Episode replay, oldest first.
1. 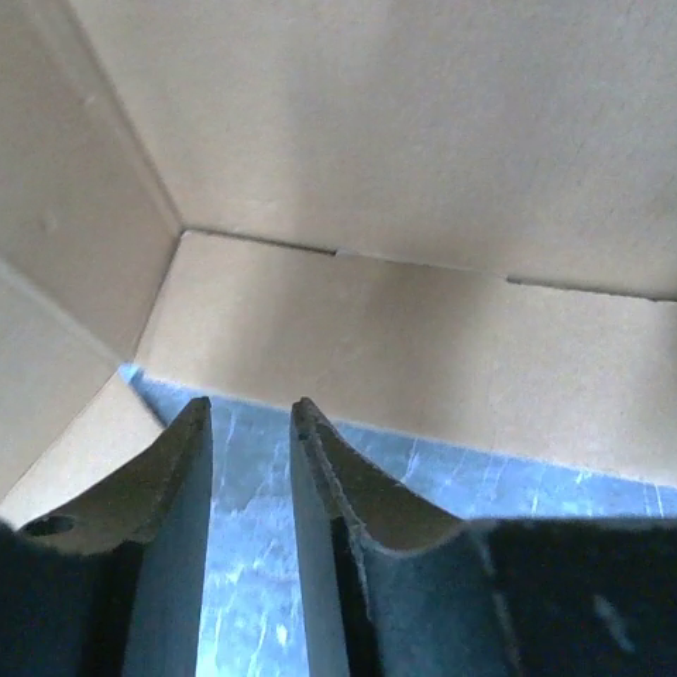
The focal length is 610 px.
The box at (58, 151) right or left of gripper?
left
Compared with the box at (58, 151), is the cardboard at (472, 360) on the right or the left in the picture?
right
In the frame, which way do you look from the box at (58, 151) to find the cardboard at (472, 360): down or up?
down
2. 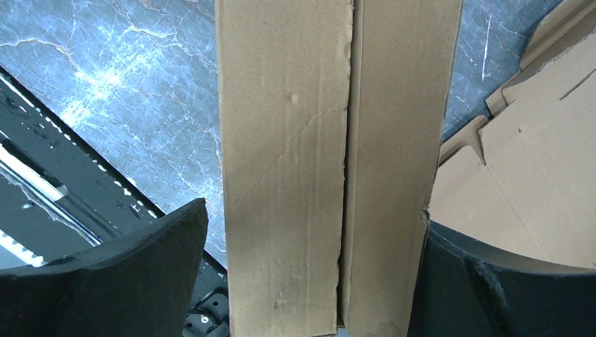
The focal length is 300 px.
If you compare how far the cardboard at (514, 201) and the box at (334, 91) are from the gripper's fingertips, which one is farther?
the cardboard
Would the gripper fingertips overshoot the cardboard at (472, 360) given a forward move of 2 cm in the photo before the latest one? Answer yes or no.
no
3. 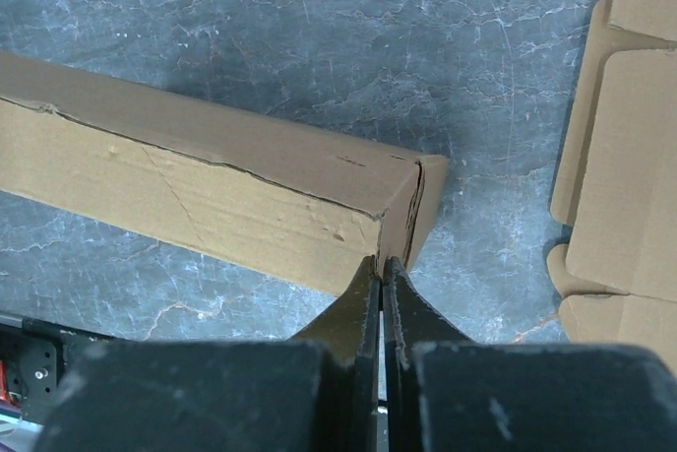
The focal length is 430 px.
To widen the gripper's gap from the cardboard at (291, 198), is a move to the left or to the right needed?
right
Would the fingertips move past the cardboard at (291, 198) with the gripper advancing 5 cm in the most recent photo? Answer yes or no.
yes
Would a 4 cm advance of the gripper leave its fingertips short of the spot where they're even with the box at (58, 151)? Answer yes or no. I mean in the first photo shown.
yes
